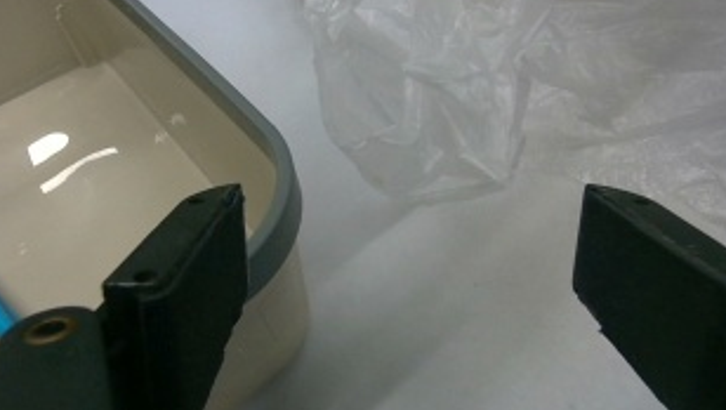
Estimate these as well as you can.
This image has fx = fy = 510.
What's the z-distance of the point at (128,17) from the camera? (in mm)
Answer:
about 211 mm
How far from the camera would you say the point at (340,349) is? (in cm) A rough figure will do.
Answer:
about 20 cm
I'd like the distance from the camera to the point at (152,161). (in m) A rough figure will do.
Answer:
about 0.26 m
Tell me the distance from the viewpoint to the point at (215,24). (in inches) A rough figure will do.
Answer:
about 13 in
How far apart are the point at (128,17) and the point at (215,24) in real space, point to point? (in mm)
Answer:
about 132 mm
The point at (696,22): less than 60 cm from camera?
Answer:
yes
